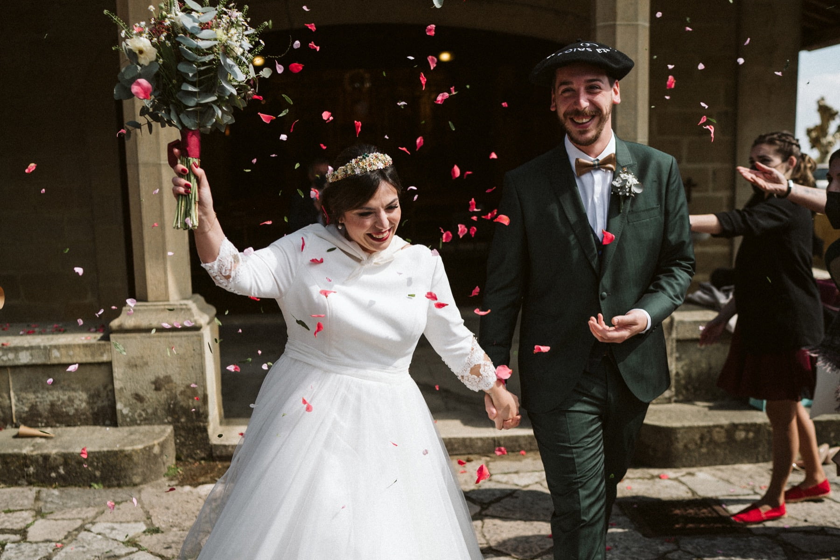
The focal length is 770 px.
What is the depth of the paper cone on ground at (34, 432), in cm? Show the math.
Opposite edges: (15, 434), (54, 435)
Real size ≈ 24.1 cm
Apparent size = √((54 - 15)² + (435 - 434)²) = 39 px
Distance = focal length × real size / apparent size = 770 × 24.1 / 39 = 475.8 cm
